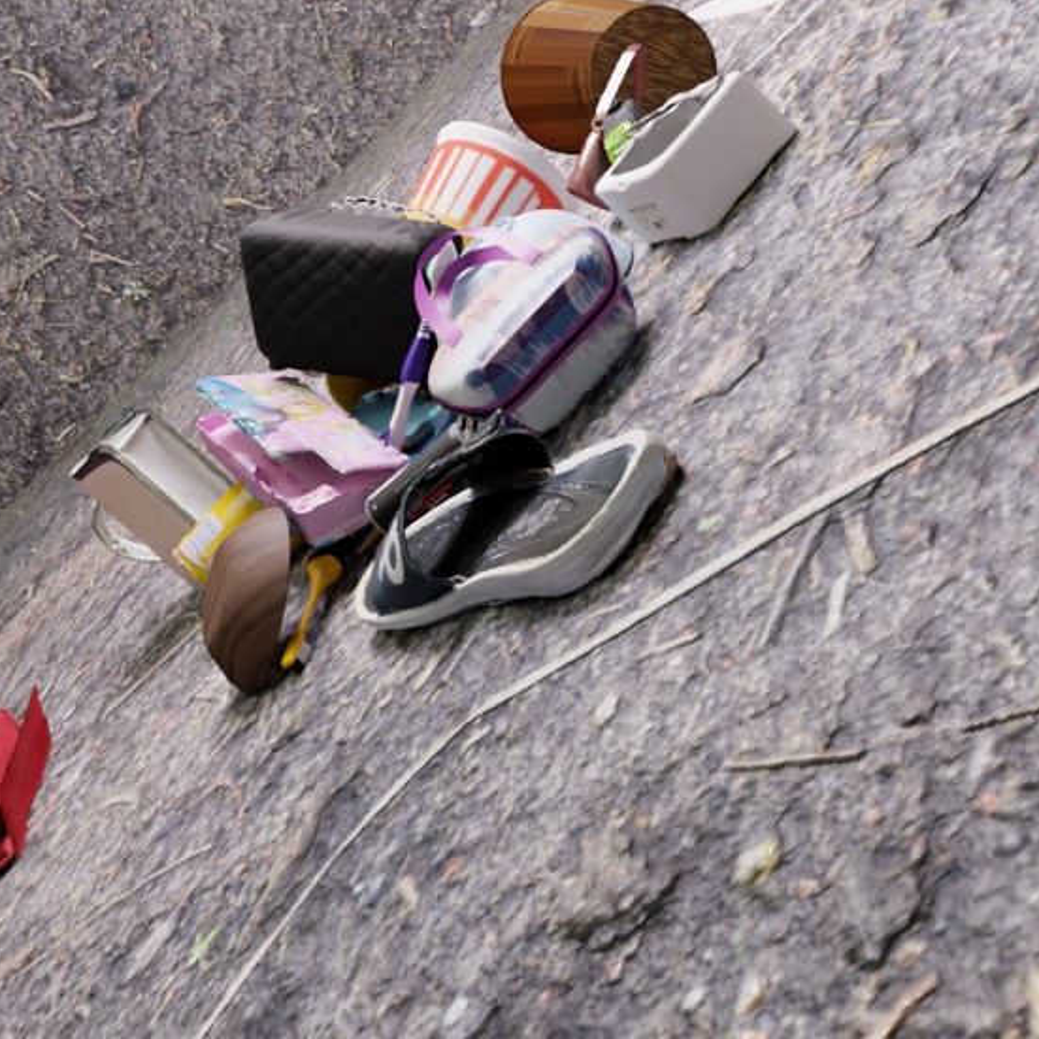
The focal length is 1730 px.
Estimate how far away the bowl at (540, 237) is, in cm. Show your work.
Opposite edges: (426, 282), (619, 235)
Actual size parallel to the image plane ≈ 13.3 cm
Apparent size = √((619 - 426)² + (282 - 235)²) = 199 px
Depth = focal length · actual size / apparent size = 1730 · 13.3 / 199 = 115.6 cm
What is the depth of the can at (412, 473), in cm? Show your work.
Opposite edges: (369, 517), (468, 428)
Actual size parallel to the image plane ≈ 8.2 cm
Apparent size = √((468 - 369)² + (517 - 428)²) = 133 px
Depth = focal length · actual size / apparent size = 1730 · 8.2 / 133 = 106.7 cm
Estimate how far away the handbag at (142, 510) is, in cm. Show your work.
Opposite edges: (70, 473), (202, 582)
Actual size parallel to the image plane ≈ 14.1 cm
Apparent size = √((202 - 70)² + (582 - 473)²) = 171 px
Depth = focal length · actual size / apparent size = 1730 · 14.1 / 171 = 142.6 cm
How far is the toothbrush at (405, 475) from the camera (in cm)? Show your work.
Opposite edges: (448, 414), (378, 527)
Actual size parallel to the image plane ≈ 8.8 cm
Apparent size = √((448 - 378)² + (527 - 414)²) = 133 px
Depth = focal length · actual size / apparent size = 1730 · 8.8 / 133 = 114.5 cm
